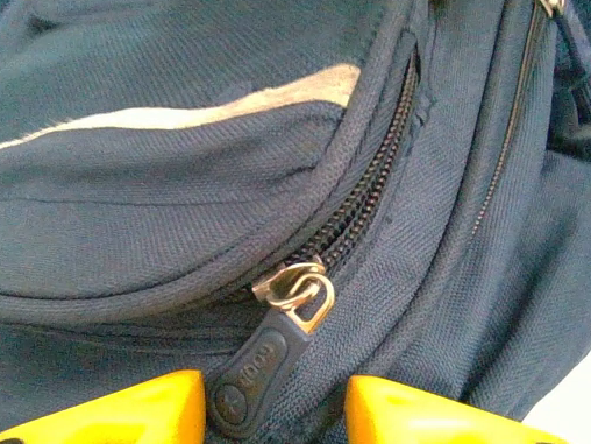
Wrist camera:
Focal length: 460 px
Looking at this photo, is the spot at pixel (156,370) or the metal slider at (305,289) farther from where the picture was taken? spot at pixel (156,370)
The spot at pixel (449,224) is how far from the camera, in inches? 4.4
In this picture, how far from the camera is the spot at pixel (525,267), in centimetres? 13.1
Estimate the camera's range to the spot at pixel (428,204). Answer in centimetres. 10.9
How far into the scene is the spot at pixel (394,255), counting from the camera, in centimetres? 10.3
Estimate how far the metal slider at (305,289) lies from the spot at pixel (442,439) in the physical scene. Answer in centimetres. 3.5
